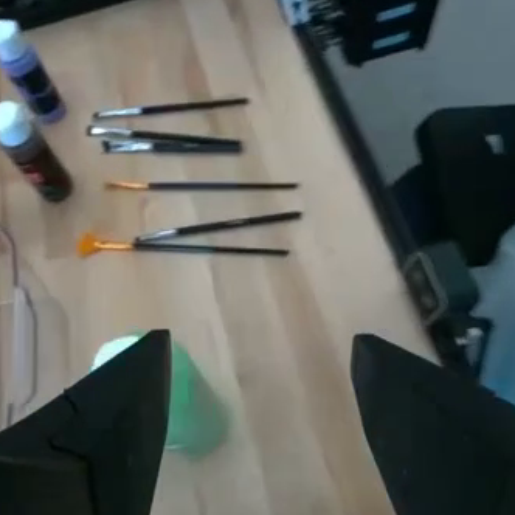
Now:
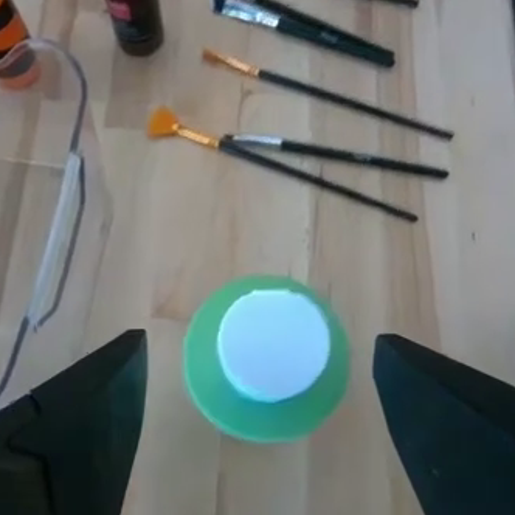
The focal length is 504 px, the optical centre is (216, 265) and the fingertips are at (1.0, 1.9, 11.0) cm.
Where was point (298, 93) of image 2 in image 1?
[180, 191]
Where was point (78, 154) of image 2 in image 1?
[21, 287]
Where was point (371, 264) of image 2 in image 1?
[264, 296]
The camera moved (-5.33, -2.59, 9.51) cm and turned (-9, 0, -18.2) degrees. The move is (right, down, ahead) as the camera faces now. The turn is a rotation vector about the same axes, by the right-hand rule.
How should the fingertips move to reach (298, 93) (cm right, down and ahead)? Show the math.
Same point in image 1: (180, 191)
Lens distortion: small
Without the rotation = (180, 191) rotated by (9, 0, 18.2) degrees = (217, 101)
Parallax in x = 217 - 298 = -81 px
Pixels from centre = 217 - 216 = 1 px
Depth = (focal length * move right - pixels from centre * move ahead) / parallax = (504 * (-5.33) - 1 * 9.51) / (-81) = (-2686.32 - 9.51) / (-81) = -2695.83 / (-81) = 33.3 cm
Right of the camera = (x - centre x) * depth / focal length = (298 - 216) * 33.3 / 504 = 5.4 cm
Down from the camera = (y - centre y) * depth / focal length = (93 - 265) * 33.3 / 504 = -11.4 cm
Offset = (right, down, depth) - fingertips = (5.4, -11.4, 33.3) - (1.0, 1.9, 11.0) = (4.4, -13.3, 22.3) cm
Between the fingers? no
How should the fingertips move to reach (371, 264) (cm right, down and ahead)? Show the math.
Same point in image 1: (264, 296)
Lens distortion: small
Without the rotation = (264, 296) rotated by (9, 0, 18.2) degrees = (264, 231)
Parallax in x = 264 - 371 = -107 px
Pixels from centre = 264 - 216 = 48 px
Depth = (focal length * move right - pixels from centre * move ahead) / parallax = (504 * (-5.33) - 48 * 9.51) / (-107) = (-2686.32 - 456.48) / (-107) = -3142.8 / (-107) = 29.4 cm
Right of the camera = (x - centre x) * depth / focal length = (371 - 216) * 29.4 / 504 = 9.0 cm
Down from the camera = (y - centre y) * depth / focal length = (264 - 265) * 29.4 / 504 = -0.1 cm
Offset = (right, down, depth) - fingertips = (9.0, -0.1, 29.4) - (1.0, 1.9, 11.0) = (8.0, -2.0, 18.4) cm
Between the fingers? no
